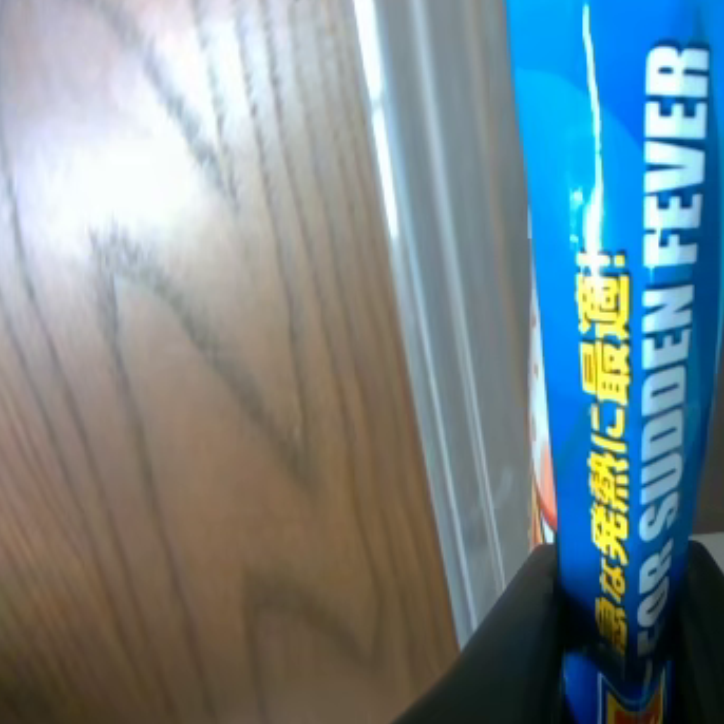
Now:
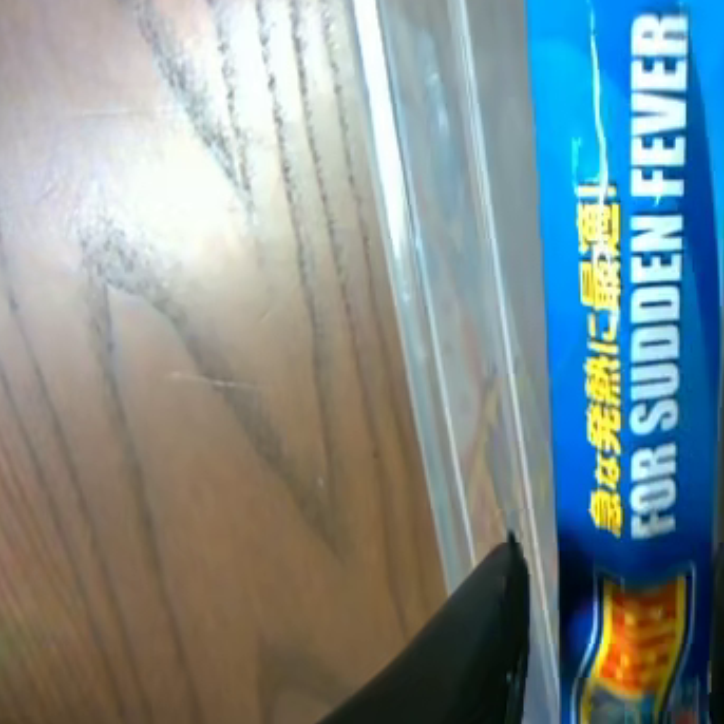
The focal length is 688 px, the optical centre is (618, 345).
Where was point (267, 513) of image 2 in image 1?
[251, 460]
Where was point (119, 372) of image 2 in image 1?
[123, 346]
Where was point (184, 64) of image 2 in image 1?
[181, 96]
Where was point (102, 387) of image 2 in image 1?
[108, 359]
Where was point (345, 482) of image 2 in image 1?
[317, 431]
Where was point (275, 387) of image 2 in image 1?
[258, 355]
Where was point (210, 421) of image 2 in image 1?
[202, 384]
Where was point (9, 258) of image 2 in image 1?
[27, 253]
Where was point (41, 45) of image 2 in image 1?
[58, 79]
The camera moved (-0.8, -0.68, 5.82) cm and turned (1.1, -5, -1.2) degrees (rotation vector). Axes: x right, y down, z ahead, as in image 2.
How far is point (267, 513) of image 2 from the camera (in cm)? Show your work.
Same point in image 1: (251, 460)
Lens distortion: small
Without the rotation = (251, 460) rotated by (-1.1, 5, 1.2) degrees = (322, 462)
Shift in x = 322 - 267 = 55 px
Pixels from centre = 322 - 618 = -296 px
Depth = (focal length * move right - pixels from centre * move ahead) / shift = (688 * (-0.8) - (-296) * 5.82) / 55 = (-550.4 - (-1722.72)) / 55 = 1172.32 / 55 = 21.3 cm
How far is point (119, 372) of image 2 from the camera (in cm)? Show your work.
Same point in image 1: (123, 346)
Lens distortion: small
Without the rotation = (123, 346) rotated by (-1.1, 5, 1.2) degrees = (209, 350)
Shift in x = 209 - 119 = 90 px
Pixels from centre = 209 - 618 = -409 px
Depth = (focal length * move right - pixels from centre * move ahead) / shift = (688 * (-0.8) - (-409) * 5.82) / 90 = (-550.4 - (-2380.38)) / 90 = 1829.98 / 90 = 20.3 cm
